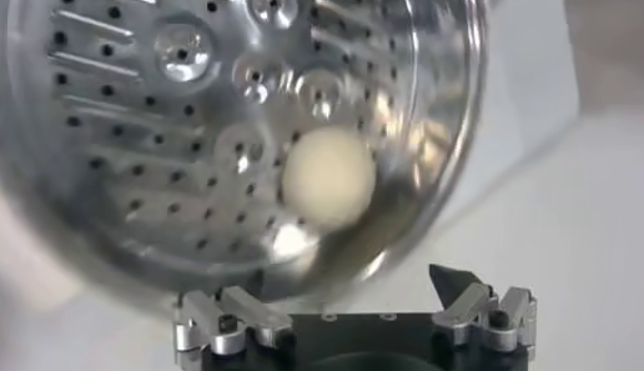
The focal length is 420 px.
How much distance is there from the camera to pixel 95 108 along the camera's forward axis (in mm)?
262

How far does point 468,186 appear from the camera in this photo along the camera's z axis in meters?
0.570

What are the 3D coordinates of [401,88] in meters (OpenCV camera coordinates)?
(0.067, -0.082, 0.346)

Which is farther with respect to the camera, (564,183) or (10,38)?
(564,183)

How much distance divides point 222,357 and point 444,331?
0.079 meters

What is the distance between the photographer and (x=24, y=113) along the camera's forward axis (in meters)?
0.230

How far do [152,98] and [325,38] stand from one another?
136mm

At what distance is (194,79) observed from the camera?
0.284 metres

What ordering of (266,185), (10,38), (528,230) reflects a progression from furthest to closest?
(528,230), (266,185), (10,38)

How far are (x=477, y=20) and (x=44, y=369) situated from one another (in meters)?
0.492

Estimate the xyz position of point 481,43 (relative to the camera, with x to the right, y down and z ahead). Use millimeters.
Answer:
(115, -103, 294)

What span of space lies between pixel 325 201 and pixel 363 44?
0.134 meters

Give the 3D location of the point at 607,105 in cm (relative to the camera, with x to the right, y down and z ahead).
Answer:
(46.7, -13.1, 66.0)

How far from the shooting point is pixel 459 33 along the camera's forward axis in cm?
30.0

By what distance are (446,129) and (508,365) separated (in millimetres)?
215

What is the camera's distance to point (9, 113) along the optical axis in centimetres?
21.9

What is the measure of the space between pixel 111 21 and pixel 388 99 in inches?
8.28

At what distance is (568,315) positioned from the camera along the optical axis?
41.9 centimetres

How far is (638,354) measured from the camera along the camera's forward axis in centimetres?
38.2

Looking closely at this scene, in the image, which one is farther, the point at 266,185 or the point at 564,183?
the point at 564,183

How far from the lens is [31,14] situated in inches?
8.90

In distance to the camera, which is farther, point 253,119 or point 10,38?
point 253,119

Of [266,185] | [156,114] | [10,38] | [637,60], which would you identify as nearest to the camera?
[10,38]
